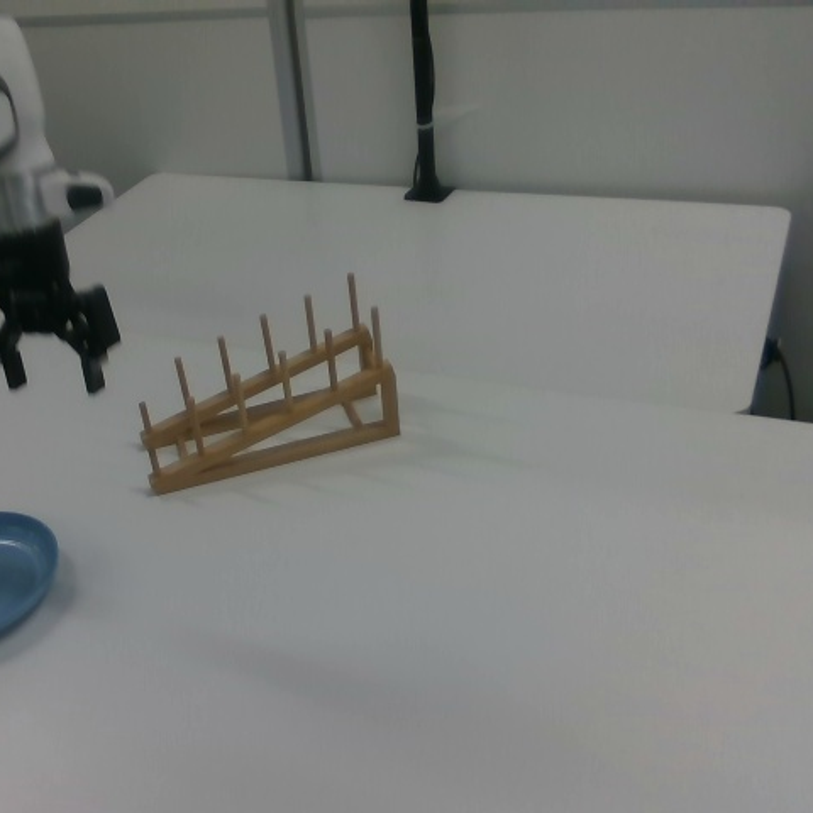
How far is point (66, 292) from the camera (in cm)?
94.2
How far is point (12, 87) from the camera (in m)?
0.849
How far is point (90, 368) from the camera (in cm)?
95.7
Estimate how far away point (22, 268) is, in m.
0.907
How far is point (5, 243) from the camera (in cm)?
89.7
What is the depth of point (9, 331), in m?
0.964
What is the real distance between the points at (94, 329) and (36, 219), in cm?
10.9
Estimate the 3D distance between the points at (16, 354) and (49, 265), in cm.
12.6
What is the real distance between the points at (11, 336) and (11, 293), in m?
0.043
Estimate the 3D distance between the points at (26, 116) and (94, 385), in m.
0.249
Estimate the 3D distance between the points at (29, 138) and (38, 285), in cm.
12.8
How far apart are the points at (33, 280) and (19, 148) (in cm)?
11.5
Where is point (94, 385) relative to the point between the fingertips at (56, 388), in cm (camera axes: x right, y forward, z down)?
4.2, -3.0, -0.3
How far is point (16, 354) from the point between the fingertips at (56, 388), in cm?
5.4
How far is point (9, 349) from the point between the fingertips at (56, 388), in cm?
6.0
